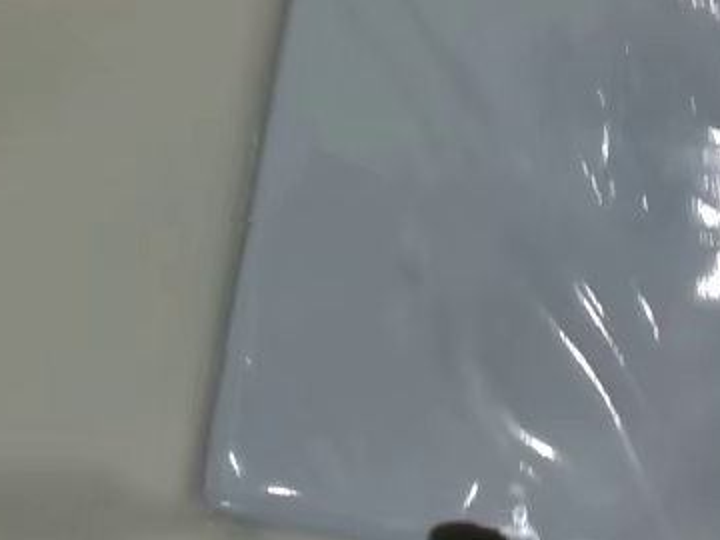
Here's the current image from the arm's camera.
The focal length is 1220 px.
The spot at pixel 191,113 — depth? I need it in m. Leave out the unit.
0.392
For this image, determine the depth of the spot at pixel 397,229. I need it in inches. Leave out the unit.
15.7
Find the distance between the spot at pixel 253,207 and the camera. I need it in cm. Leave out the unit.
38.9
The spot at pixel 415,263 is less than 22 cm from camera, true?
Nope.
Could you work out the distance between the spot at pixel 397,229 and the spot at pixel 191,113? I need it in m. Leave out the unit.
0.076
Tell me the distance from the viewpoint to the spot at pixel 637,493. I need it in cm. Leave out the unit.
39.6
